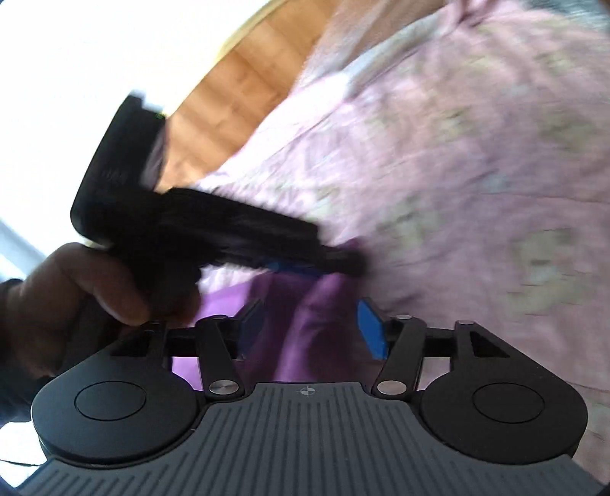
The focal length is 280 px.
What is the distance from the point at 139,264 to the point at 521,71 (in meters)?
0.380

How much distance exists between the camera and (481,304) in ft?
0.478

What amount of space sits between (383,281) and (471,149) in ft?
0.456

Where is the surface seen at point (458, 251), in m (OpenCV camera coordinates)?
(0.099, 0.003, 0.174)

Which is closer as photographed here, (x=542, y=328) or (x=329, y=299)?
(x=542, y=328)

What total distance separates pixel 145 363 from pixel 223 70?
1.726 ft

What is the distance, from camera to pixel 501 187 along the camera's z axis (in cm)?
17.3

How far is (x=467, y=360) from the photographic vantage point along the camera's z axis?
6.4cm

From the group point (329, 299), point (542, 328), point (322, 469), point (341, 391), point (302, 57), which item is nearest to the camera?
point (322, 469)

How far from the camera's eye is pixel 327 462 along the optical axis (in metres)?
0.038

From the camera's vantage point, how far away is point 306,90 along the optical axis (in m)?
0.418

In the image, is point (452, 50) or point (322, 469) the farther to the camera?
point (452, 50)

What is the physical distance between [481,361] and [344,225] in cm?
21.0

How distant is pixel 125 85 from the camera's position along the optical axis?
422 mm

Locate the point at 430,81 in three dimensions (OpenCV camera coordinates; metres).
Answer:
(0.155, -0.217, 0.303)

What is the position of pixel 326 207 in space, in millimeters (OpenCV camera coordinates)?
(15, -42, 300)

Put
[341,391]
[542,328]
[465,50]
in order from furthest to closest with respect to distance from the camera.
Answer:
1. [465,50]
2. [542,328]
3. [341,391]

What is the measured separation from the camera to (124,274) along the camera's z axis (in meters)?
0.102

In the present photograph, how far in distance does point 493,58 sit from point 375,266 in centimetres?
31.2

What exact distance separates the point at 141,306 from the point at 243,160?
1.454 feet

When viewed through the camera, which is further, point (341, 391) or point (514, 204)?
point (514, 204)

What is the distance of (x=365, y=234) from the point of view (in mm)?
242

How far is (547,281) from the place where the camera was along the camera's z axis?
0.122 meters
